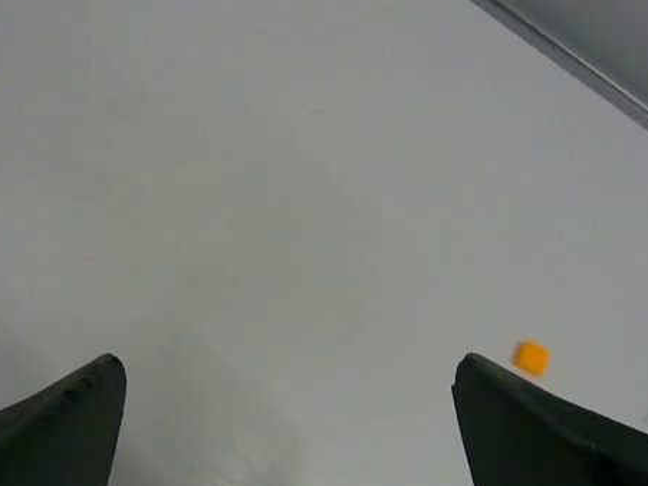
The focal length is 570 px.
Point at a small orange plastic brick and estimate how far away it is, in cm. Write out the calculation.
Pixel: (530, 355)
Edge pixels: (515, 350), (547, 366)
Apparent span = √((547 - 515)² + (366 - 350)²) = 36 px
True span ≈ 2.1 cm
Depth = focal length × true span / apparent span = 570 × 2.1 / 36 = 33.2 cm
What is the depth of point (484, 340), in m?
0.352
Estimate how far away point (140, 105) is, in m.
0.365
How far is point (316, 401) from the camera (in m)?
0.318
